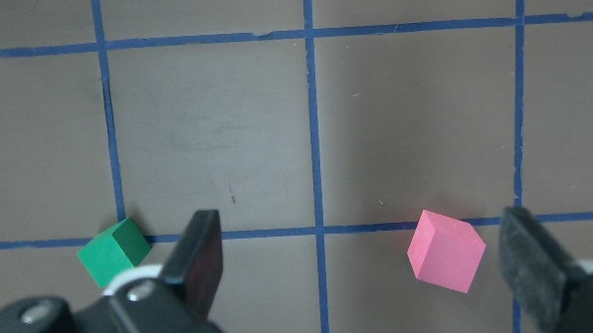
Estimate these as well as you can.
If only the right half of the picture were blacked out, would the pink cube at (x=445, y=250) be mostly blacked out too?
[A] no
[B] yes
B
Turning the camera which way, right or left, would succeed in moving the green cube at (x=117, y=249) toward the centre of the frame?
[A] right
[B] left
B
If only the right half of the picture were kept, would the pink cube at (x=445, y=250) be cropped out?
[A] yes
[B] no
B
